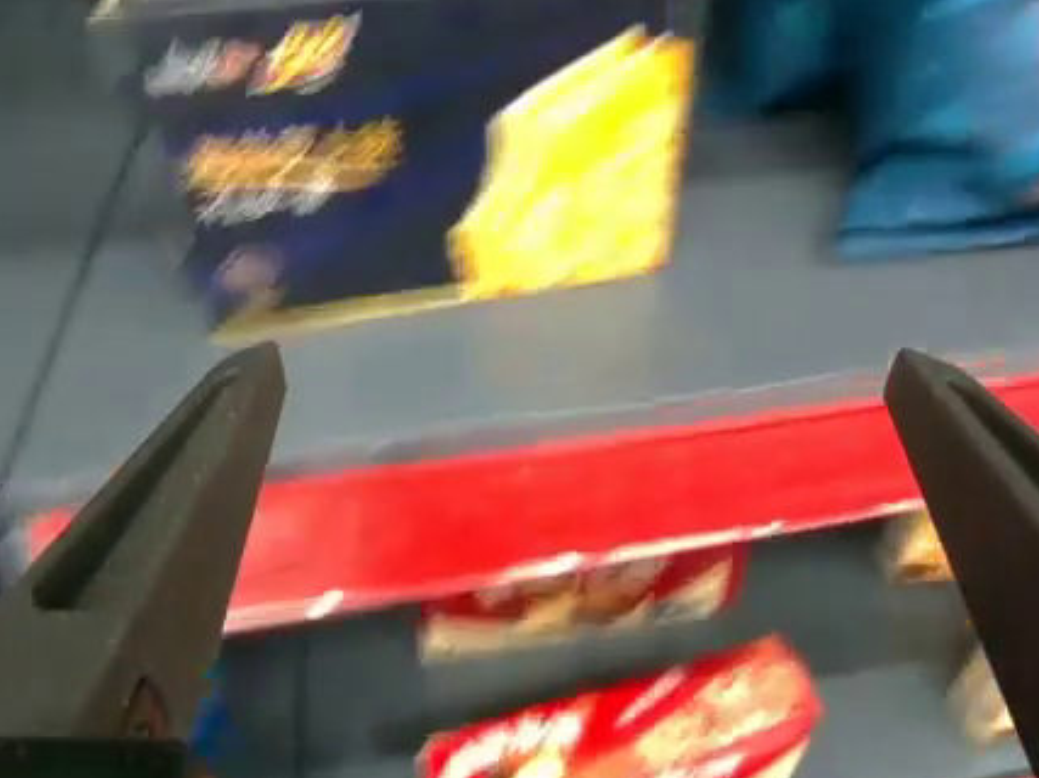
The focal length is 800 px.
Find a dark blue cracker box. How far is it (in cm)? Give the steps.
Position in the image: (417, 108)
Edge pixels: (166, 147), (682, 147)
Apparent size = 682 − 166 = 516 px
Physical size ≈ 17.1 cm
Distance = focal length × physical size / apparent size = 800 × 17.1 / 516 = 26.5 cm
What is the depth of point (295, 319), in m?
0.29
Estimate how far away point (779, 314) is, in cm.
29.1
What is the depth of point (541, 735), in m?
0.49
